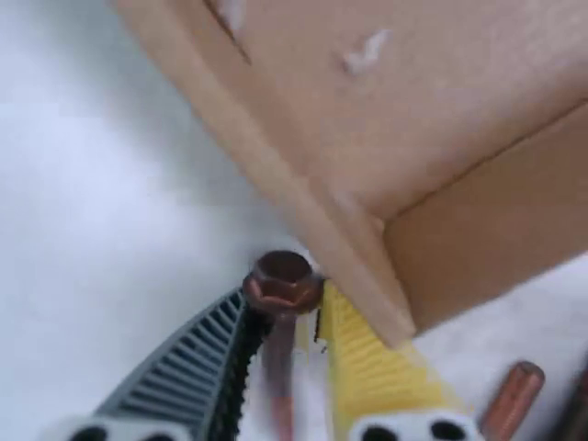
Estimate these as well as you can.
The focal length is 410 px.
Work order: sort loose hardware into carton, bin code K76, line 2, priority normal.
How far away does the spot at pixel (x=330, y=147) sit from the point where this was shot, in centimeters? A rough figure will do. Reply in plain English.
That's 11 cm.
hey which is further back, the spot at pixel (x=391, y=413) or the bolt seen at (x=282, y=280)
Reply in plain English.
The bolt seen at (x=282, y=280).
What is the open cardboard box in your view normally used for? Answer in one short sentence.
It is normally used for holding, storing or shipping things.
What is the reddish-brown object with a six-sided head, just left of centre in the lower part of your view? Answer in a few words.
A hex-head bolt
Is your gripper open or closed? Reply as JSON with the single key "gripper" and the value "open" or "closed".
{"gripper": "closed"}
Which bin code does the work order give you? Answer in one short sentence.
The bin code is K76.
